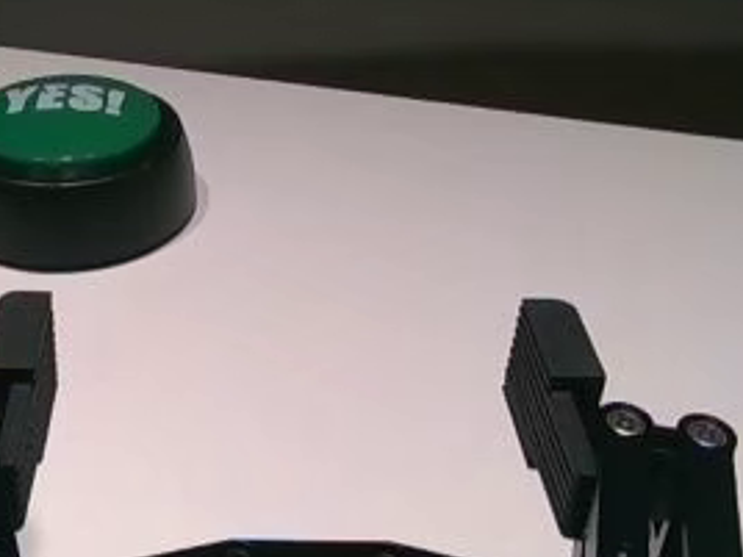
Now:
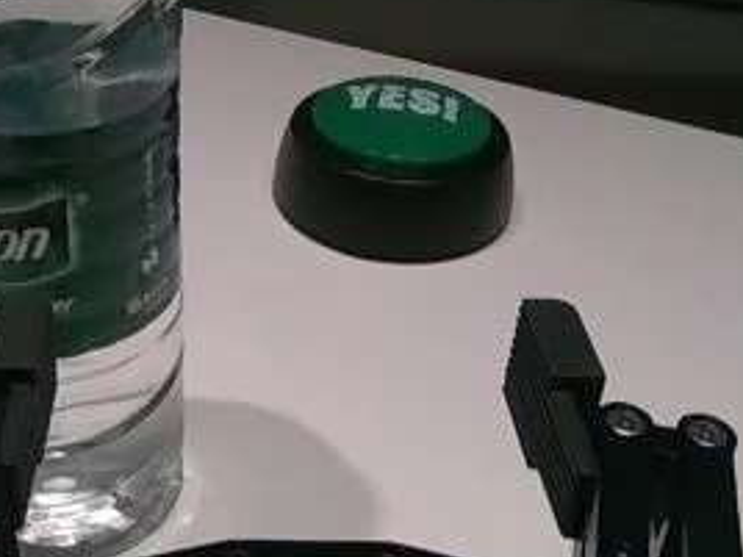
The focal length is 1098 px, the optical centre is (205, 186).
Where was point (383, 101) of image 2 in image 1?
[42, 101]
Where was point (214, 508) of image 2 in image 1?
out of view
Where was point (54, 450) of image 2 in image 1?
out of view
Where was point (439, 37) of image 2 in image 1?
[173, 36]
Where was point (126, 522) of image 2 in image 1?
out of view
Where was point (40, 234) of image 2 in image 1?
out of view
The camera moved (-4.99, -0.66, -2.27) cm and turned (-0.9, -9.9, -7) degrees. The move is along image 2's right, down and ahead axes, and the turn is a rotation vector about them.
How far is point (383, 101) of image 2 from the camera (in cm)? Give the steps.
Match in image 1: (42, 101)
Lens distortion: small
With the camera's turn undone = (42, 101) rotated by (0.9, 9.9, 7) degrees = (245, 77)
Disparity in x = 245 − 383 = -138 px
Pixels from centre = 245 − 205 = 40 px
Depth = (focal length × move right − pixels from centre × move ahead) ÷ disparity = (1098 × (-4.99) − 40 × (-2.27)) ÷ (-138) = (-5479.02 − (-90.8)) ÷ (-138) = -5388.22 ÷ (-138) = 39.0 cm
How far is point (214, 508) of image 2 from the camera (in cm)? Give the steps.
Match in image 1: out of view, so can't triangulate
Estimated depth ≈ 28.7 cm
